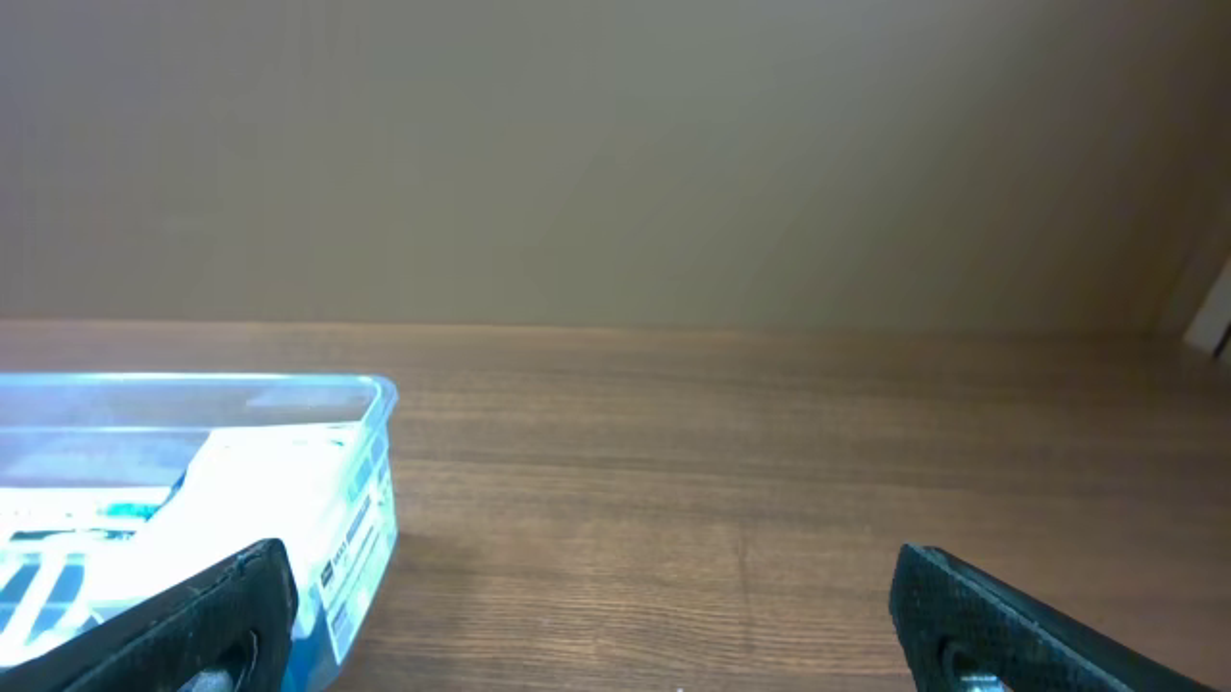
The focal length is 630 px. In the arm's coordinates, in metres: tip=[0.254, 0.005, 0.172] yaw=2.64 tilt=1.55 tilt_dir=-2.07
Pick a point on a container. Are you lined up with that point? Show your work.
Container: pixel (276, 441)
Going straight down, the gripper lands: below the image
Offset right in the image ≈ -0.169 m
Offset up in the image ≈ 0.189 m
Image right, in the arm's axes = (cos(yaw), sin(yaw)) = (cos(2.64), sin(2.64)) = (-0.877, 0.481)
Image up, in the arm's axes = (-sin(yaw), cos(yaw)) = (-0.481, -0.877)
Move = offset right * image right + offset up * image up = -0.169 * (-0.877, 0.481) + 0.189 * (-0.481, -0.877) = (0.057, -0.247) m
Target = tip + move = (0.254, 0.005) + (0.057, -0.247) = (0.311, -0.242) m
Length of the move = sqrt(0.057^2 + (-0.247)^2) = 0.253 m
Lined up (within 0.02 m)? 0.253 >= 0.02, so no
